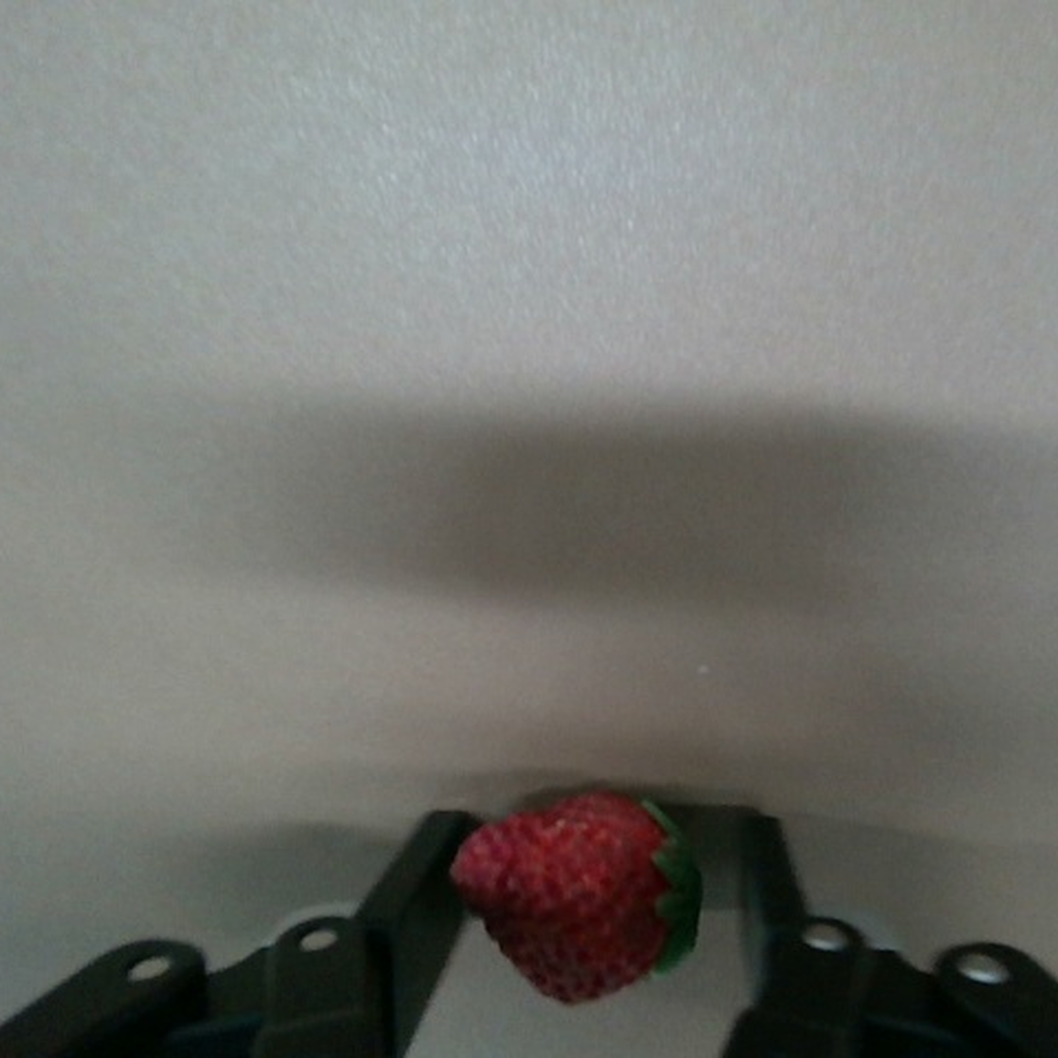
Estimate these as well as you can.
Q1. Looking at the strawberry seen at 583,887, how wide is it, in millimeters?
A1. roughly 32 mm

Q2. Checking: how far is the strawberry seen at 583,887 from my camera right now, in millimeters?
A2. roughly 124 mm

